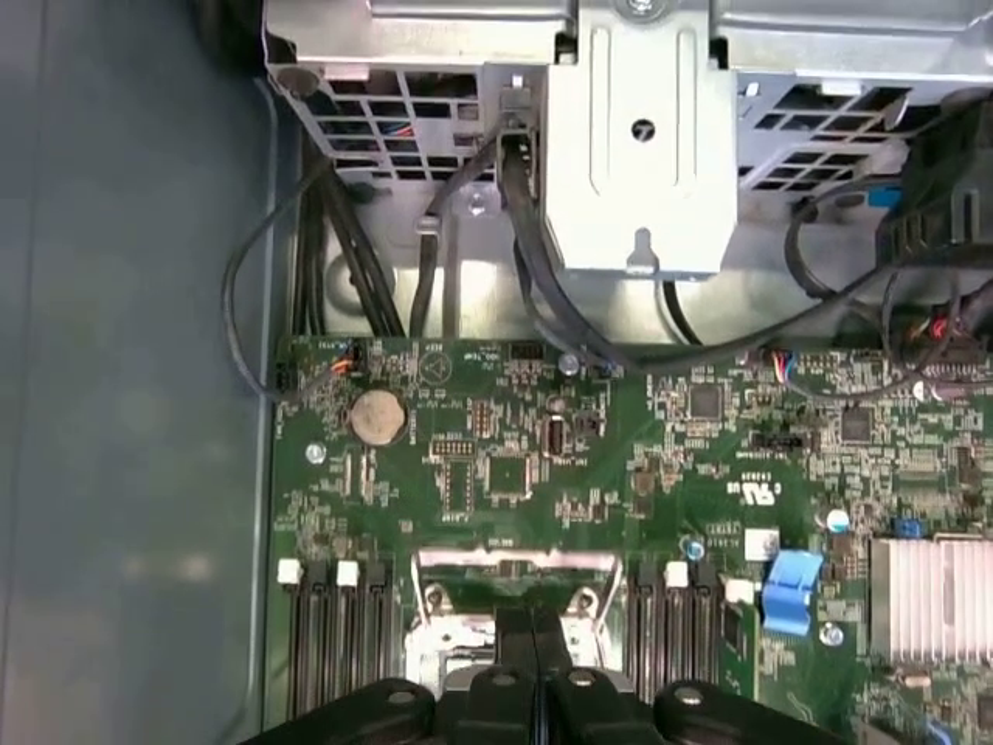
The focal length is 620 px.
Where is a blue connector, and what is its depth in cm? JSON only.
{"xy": [790, 590], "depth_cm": 22.5}
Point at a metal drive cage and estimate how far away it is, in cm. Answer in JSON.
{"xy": [635, 140], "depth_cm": 15.3}
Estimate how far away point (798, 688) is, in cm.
22.7
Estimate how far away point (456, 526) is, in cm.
23.0
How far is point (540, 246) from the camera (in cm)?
16.4
